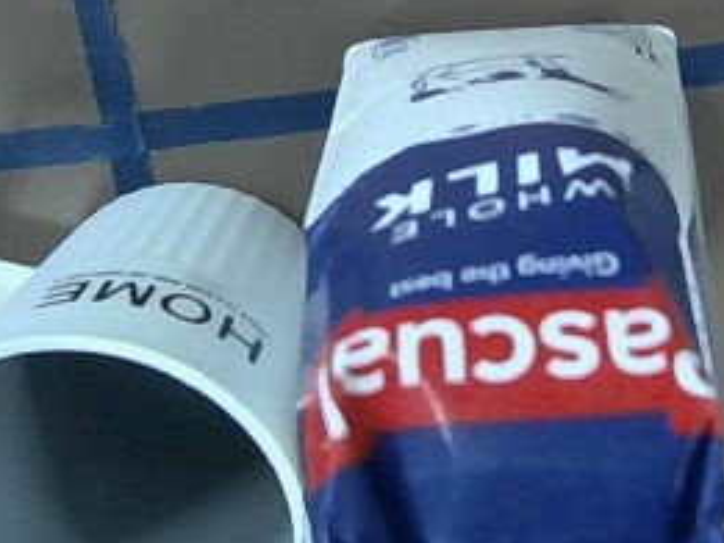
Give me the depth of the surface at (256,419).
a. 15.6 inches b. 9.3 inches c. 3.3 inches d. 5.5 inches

b.

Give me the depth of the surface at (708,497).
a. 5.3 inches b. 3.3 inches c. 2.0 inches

a.

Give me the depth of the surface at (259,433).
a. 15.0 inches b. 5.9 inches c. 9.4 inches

c.

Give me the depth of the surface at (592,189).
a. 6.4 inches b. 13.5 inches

a.

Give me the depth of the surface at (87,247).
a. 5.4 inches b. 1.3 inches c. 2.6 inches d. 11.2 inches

d.

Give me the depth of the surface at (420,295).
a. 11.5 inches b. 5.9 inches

b.

